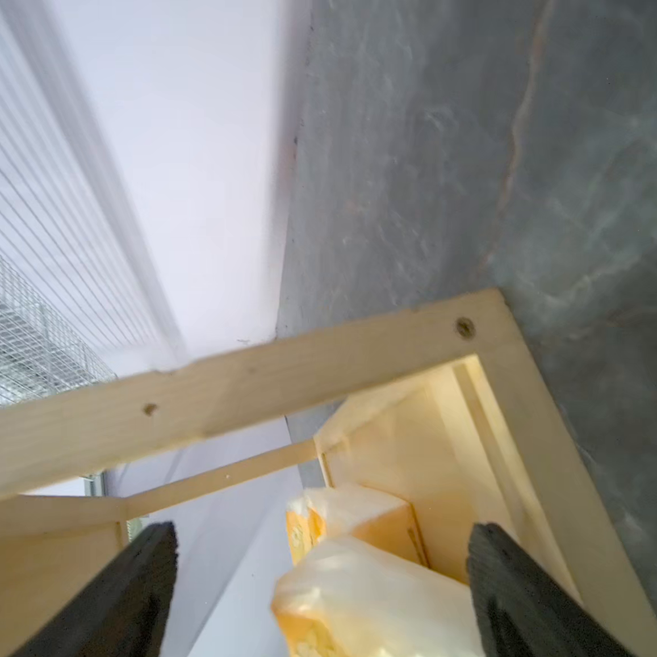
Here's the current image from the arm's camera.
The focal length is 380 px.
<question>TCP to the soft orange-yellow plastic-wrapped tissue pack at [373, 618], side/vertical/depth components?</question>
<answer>right 1.9 cm, down 4.9 cm, forward 1.2 cm</answer>
